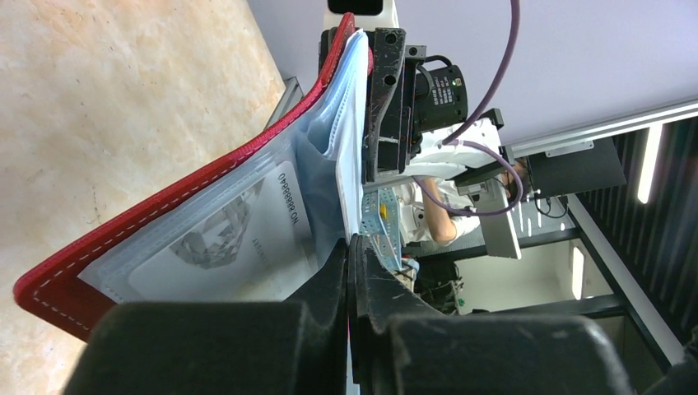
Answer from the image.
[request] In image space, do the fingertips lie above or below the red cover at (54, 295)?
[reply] above
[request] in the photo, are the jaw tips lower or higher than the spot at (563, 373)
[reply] higher
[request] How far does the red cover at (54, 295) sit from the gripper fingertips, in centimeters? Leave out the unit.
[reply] 9.7
